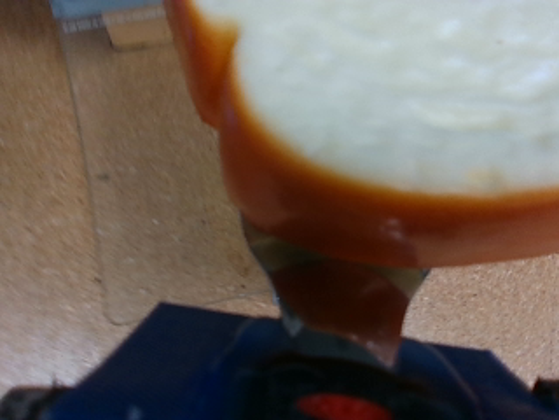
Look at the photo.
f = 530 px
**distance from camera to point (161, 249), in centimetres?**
30 centimetres

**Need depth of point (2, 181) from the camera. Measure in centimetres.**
30 centimetres

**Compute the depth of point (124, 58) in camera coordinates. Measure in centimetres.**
33 centimetres

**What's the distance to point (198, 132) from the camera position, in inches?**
13 inches

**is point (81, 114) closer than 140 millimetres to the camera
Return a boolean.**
false

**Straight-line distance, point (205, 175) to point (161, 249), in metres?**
0.05 metres

